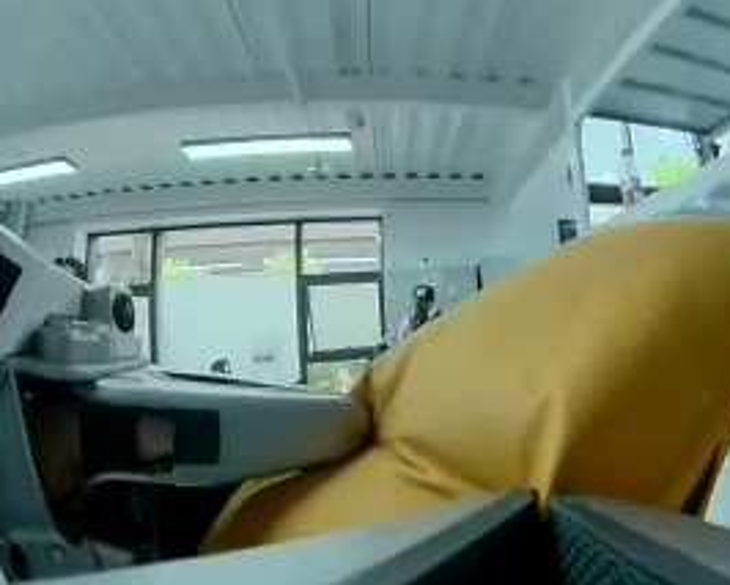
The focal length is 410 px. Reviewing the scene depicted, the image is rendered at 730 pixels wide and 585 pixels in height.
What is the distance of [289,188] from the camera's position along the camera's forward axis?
14.958 feet

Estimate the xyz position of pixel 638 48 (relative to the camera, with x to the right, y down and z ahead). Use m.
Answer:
(0.590, -0.606, 0.752)

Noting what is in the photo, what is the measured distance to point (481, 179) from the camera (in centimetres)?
431.6

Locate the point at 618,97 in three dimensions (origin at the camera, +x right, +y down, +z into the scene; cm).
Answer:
(69.4, -59.7, 99.3)

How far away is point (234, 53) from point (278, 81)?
32.2 cm

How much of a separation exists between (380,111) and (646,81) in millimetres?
2455

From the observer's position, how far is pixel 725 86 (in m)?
0.813

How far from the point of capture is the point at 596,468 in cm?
9.9

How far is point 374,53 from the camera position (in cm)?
245.1

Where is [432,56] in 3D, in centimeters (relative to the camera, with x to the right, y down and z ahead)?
(32.2, -146.8, 242.4)

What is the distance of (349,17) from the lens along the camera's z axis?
7.034 feet

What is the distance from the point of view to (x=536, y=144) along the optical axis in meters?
2.920

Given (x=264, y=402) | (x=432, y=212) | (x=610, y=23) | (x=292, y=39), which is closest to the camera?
(x=264, y=402)

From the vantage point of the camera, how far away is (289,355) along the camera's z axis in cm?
439.3

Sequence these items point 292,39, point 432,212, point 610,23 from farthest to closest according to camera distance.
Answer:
point 432,212, point 292,39, point 610,23

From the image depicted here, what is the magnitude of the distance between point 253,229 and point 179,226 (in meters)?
0.831

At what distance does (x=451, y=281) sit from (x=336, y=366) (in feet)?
4.799

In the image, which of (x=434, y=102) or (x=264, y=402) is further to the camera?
(x=434, y=102)

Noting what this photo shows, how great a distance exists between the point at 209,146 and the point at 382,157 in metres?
1.659

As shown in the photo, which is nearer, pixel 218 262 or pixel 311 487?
pixel 311 487

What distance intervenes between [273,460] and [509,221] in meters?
4.379

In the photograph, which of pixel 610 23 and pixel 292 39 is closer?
pixel 610 23

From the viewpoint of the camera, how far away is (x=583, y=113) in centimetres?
110.3
